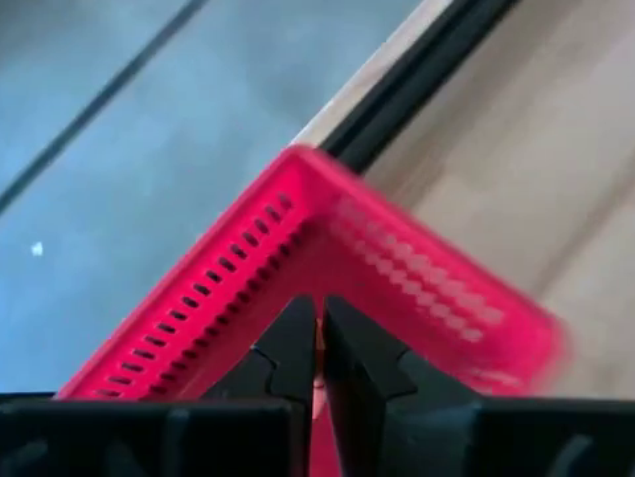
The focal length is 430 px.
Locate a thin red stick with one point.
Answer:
[316,398]

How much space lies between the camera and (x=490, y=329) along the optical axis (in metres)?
0.17

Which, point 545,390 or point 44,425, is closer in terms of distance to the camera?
point 44,425

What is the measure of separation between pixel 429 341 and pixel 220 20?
4.916ft

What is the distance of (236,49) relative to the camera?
4.413ft

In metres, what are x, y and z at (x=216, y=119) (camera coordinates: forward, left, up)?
(1.259, 0.303, 0.353)

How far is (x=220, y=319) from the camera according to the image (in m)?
0.20

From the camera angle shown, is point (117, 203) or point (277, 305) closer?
point (277, 305)

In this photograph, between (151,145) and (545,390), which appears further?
(151,145)

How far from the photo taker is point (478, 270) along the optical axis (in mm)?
140

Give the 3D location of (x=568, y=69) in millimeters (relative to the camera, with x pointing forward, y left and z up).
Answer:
(220, -122, 83)

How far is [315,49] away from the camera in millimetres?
1266

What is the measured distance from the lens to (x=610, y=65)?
0.21 metres

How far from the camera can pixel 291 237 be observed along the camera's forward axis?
0.20m

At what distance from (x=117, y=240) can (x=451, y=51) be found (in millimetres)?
1157

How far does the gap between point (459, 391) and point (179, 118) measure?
1.37m

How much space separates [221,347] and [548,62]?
21.4cm

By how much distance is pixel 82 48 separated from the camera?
5.073ft

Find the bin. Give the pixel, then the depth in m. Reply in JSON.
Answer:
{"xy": [254, 252], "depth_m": 0.190}
